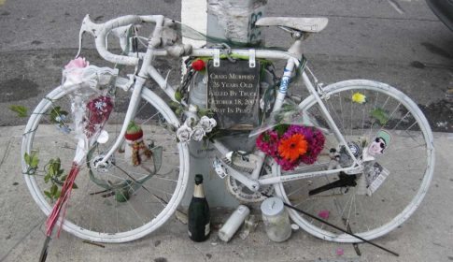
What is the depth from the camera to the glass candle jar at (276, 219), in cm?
304.9
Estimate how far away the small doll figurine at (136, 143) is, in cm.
311.5
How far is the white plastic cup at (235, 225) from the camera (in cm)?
314.5
